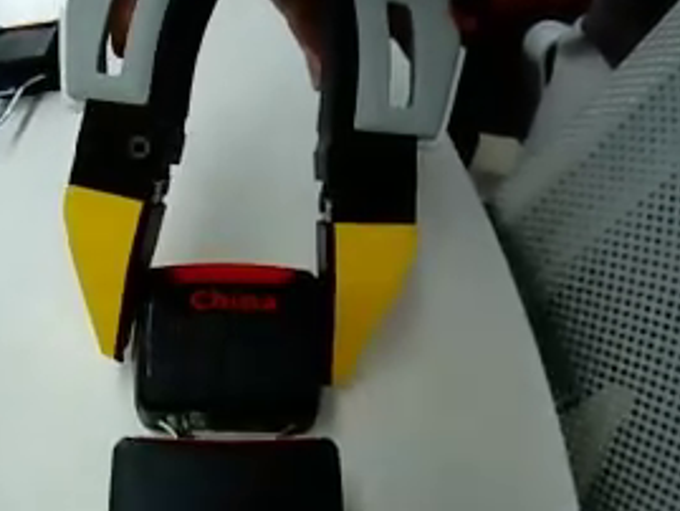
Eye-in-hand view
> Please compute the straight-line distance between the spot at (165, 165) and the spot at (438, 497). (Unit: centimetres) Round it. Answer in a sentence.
The actual distance between the spot at (165, 165) and the spot at (438, 497) is close to 12 centimetres.
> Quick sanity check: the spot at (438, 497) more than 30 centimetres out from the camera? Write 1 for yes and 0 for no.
0
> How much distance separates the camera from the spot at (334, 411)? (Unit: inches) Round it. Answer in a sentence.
The depth of the spot at (334, 411) is 6 inches.
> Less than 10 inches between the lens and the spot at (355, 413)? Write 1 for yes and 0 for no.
1
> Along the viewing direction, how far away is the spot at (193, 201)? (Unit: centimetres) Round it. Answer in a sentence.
The z-distance from the camera to the spot at (193, 201) is 19 centimetres.
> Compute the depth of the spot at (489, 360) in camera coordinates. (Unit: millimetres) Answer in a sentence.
The spot at (489, 360) lies at roughly 173 millimetres from the camera.
